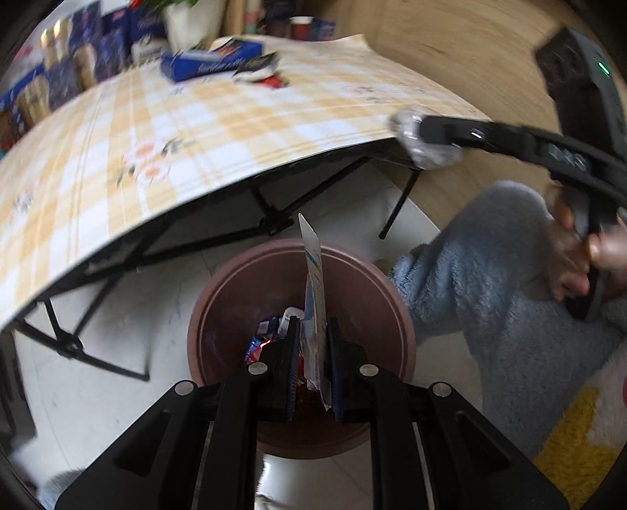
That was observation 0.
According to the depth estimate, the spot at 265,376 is 73 millimeters from the camera.
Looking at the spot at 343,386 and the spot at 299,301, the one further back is the spot at 299,301.
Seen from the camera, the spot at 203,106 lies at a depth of 187 millimeters.
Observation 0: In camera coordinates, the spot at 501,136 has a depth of 88 millimeters.
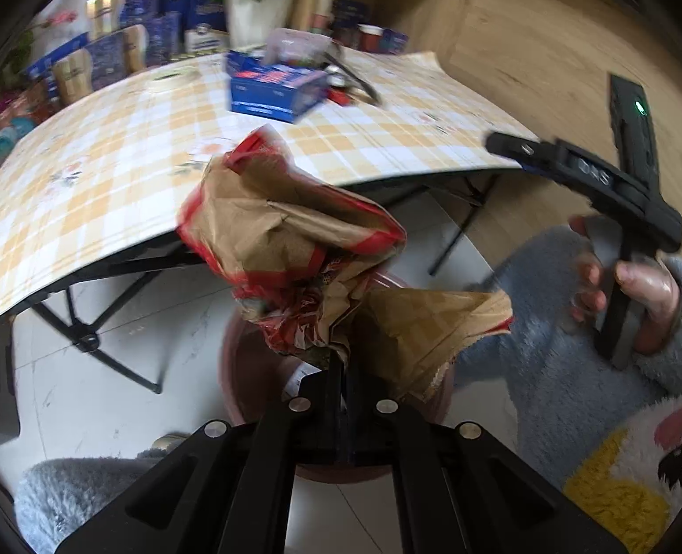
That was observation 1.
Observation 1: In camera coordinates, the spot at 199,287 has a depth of 641 millimeters.
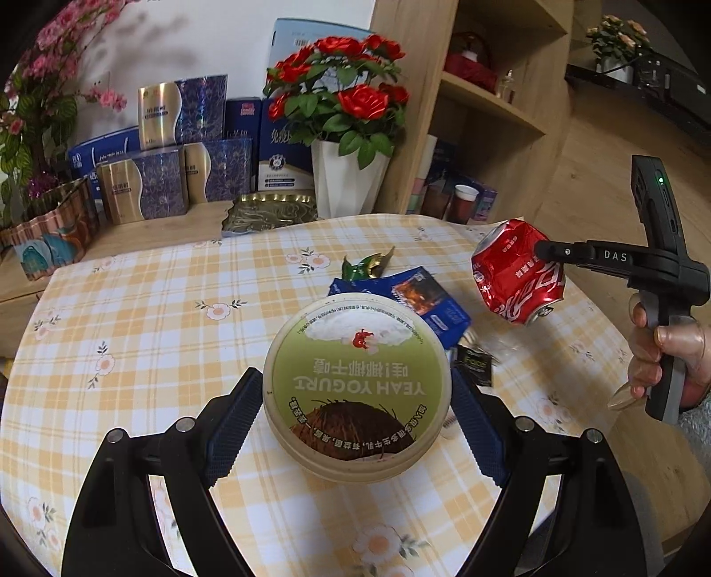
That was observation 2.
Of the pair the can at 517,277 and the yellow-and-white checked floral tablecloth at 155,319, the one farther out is the yellow-and-white checked floral tablecloth.
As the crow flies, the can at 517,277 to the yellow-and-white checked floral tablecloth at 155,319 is 415 millimeters.
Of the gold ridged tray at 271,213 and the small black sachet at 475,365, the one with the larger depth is the gold ridged tray.
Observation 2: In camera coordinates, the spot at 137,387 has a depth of 208 millimeters.
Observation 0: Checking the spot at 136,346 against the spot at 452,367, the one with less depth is the spot at 136,346.
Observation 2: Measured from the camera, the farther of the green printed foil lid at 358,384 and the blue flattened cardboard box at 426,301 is the blue flattened cardboard box.
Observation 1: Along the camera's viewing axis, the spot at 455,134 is 298 millimeters out.
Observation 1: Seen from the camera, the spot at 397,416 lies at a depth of 71 millimeters.
